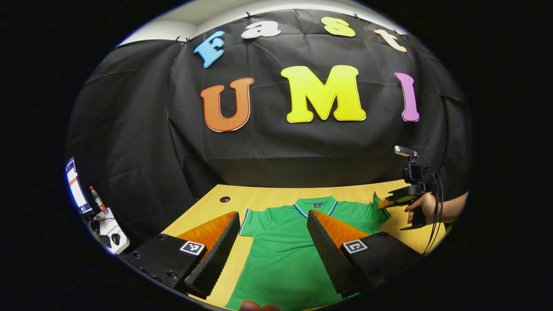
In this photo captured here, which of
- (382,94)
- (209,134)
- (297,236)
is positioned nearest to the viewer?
(297,236)

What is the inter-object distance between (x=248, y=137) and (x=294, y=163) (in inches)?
9.91

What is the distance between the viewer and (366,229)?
0.300 m

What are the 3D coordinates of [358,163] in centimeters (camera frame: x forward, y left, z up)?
(54.6, -38.2, -3.2)

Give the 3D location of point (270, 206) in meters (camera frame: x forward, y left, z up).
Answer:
(0.515, 0.017, -0.222)

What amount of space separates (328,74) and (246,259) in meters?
0.790

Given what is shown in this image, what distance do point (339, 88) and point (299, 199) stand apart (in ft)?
1.799

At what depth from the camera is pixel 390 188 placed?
18.73 inches

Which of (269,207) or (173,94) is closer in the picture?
(269,207)

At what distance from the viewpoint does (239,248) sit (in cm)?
30.4

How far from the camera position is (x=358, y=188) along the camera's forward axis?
543 millimetres

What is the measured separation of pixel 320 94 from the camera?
489 millimetres

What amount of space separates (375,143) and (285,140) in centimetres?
41.7

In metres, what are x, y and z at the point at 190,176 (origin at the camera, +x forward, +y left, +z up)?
(0.762, 0.540, -0.140)

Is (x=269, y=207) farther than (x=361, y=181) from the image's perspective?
No

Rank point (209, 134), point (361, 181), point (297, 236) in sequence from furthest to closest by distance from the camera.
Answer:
1. point (209, 134)
2. point (361, 181)
3. point (297, 236)

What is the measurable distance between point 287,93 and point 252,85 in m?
0.173

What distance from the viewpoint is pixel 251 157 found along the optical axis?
2.117 feet

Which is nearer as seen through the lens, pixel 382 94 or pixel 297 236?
pixel 297 236

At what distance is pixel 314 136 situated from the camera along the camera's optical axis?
0.549 metres

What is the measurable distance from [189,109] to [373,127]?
3.099ft

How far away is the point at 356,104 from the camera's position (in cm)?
46.6

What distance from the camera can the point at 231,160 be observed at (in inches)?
26.49
